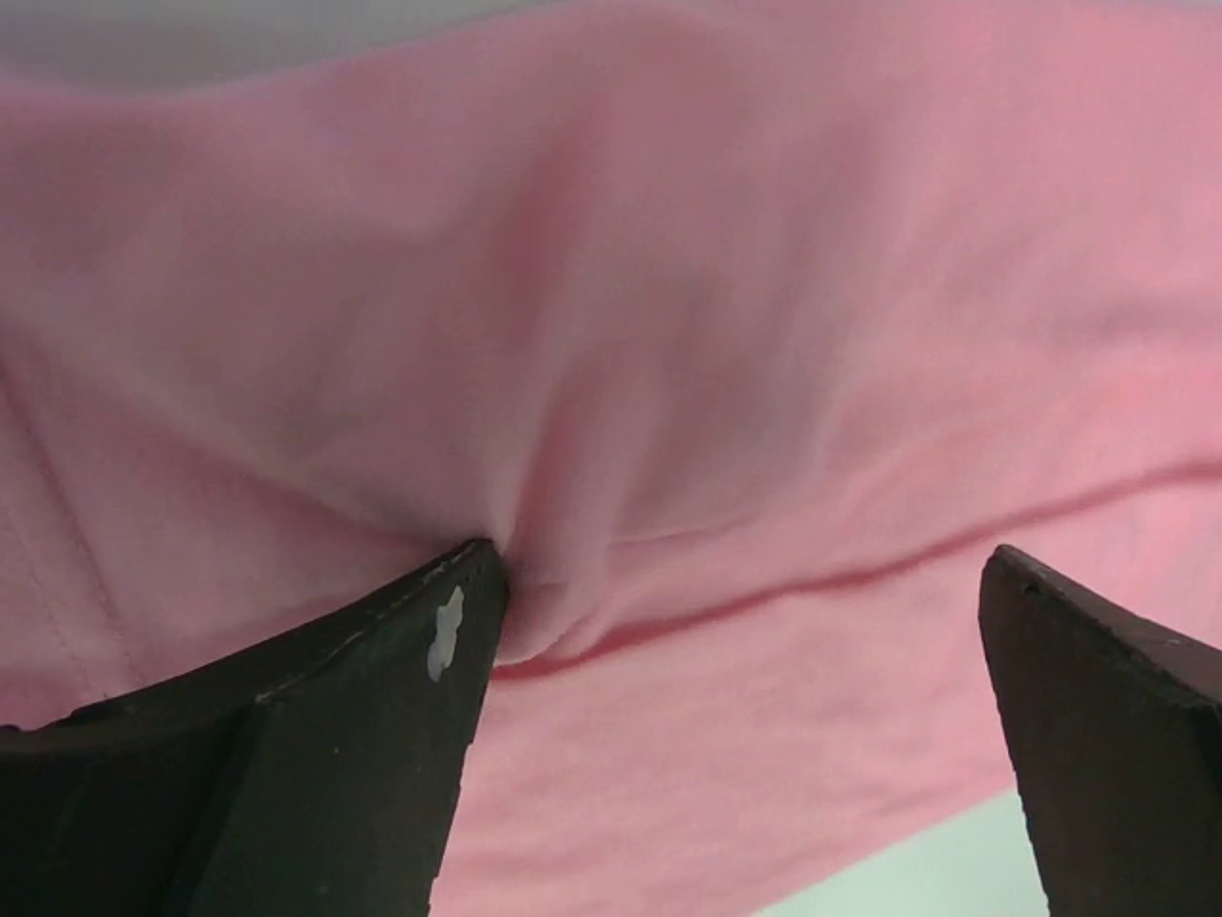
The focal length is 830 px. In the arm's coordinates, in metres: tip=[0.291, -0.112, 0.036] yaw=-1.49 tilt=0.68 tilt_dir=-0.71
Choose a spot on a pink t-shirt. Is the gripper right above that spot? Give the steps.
Pink t-shirt: at (760, 300)
Going straight down, the gripper lands at: (673, 512)
Gap right in the picture ≈ 0.019 m
Gap up in the picture ≈ 0.043 m
Picture right, in the arm's axes = (cos(yaw), sin(yaw)) = (cos(-1.49), sin(-1.49)) = (0.081, -0.997)
Picture up, in the arm's axes = (-sin(yaw), cos(yaw)) = (0.997, 0.081)
Move = gap right · picture right + gap up · picture up = 0.019 · (0.081, -0.997) + 0.043 · (0.997, 0.081) = (0.044, -0.015) m
New position = tip + move = (0.291, -0.112) + (0.044, -0.015) = (0.335, -0.127) m
Distance to move = √(0.044² + (-0.015)²) = 0.046 m
Lined up (within 0.02 m)? 0.046 ≥ 0.02, so no
